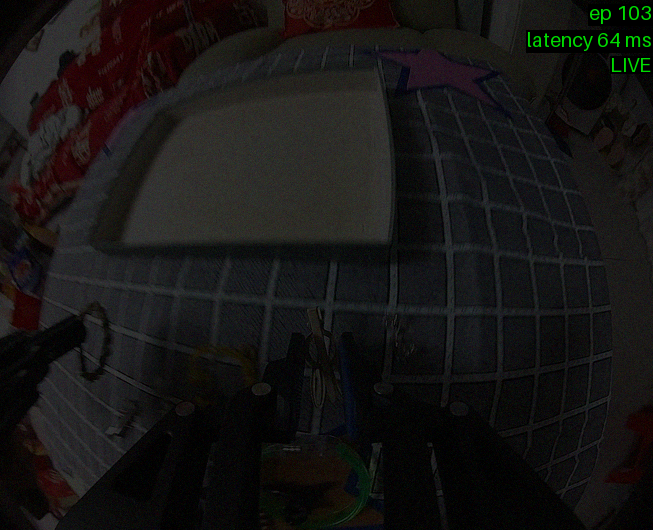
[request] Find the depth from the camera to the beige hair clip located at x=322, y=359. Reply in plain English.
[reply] The beige hair clip located at x=322, y=359 has a depth from the camera of 4.6 in.
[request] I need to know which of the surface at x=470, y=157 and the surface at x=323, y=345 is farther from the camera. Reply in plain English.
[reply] Of the two, the surface at x=470, y=157 and the surface at x=323, y=345, the farther is the surface at x=470, y=157.
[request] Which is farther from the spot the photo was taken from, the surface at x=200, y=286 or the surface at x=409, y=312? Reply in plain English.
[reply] Between the surface at x=200, y=286 and the surface at x=409, y=312, the object deeper in the scene is the surface at x=200, y=286.
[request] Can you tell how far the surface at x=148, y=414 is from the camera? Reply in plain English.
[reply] The camera sees the surface at x=148, y=414 at a depth of 6.2 in.
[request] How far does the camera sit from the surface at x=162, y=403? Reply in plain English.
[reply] From the lens, the surface at x=162, y=403 is about 6.2 in away.
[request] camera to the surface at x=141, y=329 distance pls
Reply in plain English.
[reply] Looking through the camera, the surface at x=141, y=329 is about 7.1 in away.
